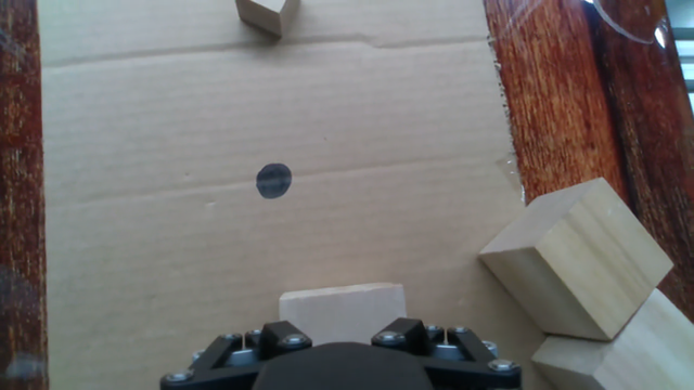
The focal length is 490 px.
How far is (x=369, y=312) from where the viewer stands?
229mm

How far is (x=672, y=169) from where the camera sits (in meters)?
0.33

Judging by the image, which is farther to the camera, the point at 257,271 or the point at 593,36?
the point at 593,36

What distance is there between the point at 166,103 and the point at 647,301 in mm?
290

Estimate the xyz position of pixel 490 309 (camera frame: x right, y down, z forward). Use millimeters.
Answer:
(85, 72, 296)

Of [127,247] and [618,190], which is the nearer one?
[127,247]

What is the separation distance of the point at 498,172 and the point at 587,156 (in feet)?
0.21

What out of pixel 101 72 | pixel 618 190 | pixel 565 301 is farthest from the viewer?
pixel 618 190

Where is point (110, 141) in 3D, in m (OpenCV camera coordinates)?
(-0.144, -0.030, 0.296)

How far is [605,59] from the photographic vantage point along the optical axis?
1.119 ft

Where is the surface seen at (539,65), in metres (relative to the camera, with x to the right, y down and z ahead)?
(0.129, -0.085, 0.335)

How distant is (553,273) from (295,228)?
0.14 meters

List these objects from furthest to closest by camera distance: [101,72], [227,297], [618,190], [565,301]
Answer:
[618,190] > [101,72] > [227,297] > [565,301]

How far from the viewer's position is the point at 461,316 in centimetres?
29.3

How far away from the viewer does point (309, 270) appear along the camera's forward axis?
29.0 cm

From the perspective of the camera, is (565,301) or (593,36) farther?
(593,36)

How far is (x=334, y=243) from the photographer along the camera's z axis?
294 millimetres

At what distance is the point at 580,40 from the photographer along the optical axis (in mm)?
342

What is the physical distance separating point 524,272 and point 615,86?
0.532ft

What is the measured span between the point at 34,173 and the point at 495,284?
285 mm

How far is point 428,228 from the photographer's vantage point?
30.2cm

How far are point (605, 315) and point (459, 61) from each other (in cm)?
17.8

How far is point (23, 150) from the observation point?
0.969 feet
